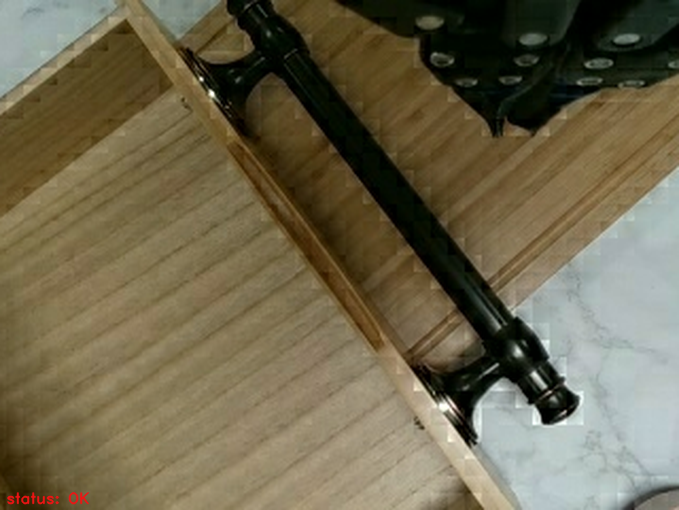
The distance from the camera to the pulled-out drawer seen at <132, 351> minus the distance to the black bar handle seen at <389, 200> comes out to 2.9 inches.
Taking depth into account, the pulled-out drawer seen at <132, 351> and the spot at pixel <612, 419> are 12.6 inches apart.
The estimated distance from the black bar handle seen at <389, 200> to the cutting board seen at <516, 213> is 3.9 inches.
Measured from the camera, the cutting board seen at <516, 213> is 16.7 inches away.
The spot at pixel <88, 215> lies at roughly 18.1 inches from the camera.
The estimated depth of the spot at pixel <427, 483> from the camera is 16.5 inches.
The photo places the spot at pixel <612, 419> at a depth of 16.5 inches.
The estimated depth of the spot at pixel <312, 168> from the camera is 17.6 inches.
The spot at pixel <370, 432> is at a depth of 16.8 inches.
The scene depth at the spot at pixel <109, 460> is 17.6 inches.
